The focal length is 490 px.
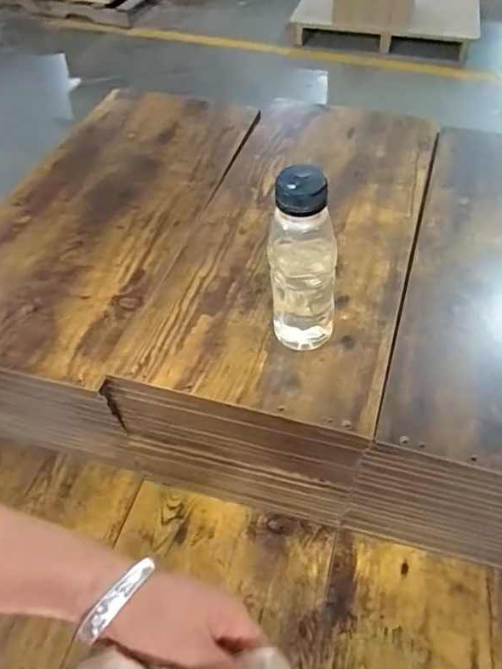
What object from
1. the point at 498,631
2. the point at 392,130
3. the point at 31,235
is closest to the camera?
the point at 498,631

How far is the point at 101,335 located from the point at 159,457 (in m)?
0.187

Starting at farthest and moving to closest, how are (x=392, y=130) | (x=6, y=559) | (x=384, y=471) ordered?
(x=392, y=130) → (x=384, y=471) → (x=6, y=559)

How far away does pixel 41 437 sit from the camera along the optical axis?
0.741 metres

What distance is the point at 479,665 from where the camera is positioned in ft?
1.778

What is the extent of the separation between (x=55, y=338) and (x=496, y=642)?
0.612 meters

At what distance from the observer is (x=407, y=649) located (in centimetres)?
55.6

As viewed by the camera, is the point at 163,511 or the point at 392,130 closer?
the point at 163,511

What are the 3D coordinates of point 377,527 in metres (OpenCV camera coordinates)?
(0.161, 0.244, 0.615)

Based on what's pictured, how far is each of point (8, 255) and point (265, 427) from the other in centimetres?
40.7

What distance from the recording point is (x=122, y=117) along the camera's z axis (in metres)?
0.849

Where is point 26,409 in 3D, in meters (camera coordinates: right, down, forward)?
(-0.282, 0.095, 0.657)

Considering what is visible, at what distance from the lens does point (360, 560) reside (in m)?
0.620

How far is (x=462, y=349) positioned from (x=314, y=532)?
1.022ft

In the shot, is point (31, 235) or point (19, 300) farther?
point (31, 235)

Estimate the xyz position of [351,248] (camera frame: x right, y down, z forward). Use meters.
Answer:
(0.126, -0.107, 0.602)

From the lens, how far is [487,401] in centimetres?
47.2

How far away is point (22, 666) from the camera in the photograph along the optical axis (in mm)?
588

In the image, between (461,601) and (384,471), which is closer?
(384,471)

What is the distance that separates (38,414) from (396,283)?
479 mm

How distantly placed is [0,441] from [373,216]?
633 mm

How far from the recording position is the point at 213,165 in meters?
0.742

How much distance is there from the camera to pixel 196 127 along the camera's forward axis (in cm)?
83.0
